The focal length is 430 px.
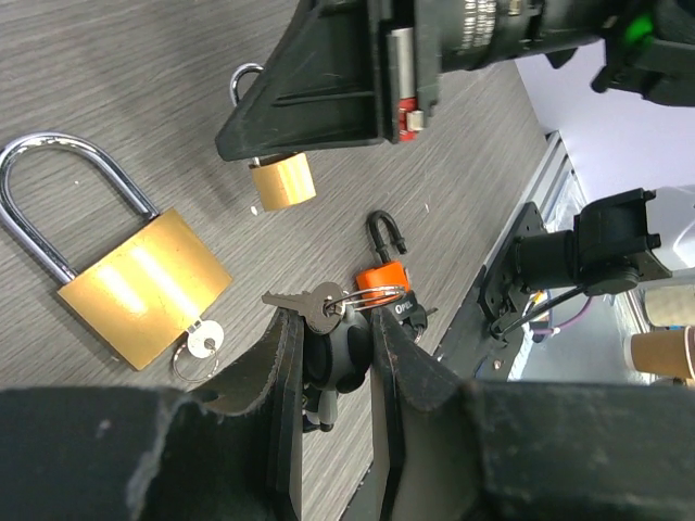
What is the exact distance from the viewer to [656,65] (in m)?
0.193

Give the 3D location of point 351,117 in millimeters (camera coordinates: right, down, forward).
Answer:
(1, -70, 206)

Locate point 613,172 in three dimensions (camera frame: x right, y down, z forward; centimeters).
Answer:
(42.9, -14.7, 68.5)

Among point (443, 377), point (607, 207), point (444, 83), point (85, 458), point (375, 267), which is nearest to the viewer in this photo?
point (85, 458)

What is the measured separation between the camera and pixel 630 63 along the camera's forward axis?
0.645ft

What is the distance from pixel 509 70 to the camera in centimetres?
58.8

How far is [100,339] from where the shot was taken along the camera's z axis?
19.6 cm

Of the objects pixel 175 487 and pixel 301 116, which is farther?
pixel 301 116

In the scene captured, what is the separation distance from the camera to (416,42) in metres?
0.177

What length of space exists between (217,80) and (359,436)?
0.252 meters

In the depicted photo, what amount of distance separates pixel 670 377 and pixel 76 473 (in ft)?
2.983

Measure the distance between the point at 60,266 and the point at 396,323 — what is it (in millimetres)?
155

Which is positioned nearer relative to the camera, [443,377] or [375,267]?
[443,377]

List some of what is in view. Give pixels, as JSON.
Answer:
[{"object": "key ring", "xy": [373, 292]}]

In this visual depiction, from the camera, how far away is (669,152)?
2.057ft

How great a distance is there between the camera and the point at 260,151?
20.8 centimetres

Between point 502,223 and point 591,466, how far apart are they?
1.637 feet

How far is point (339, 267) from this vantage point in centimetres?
30.7
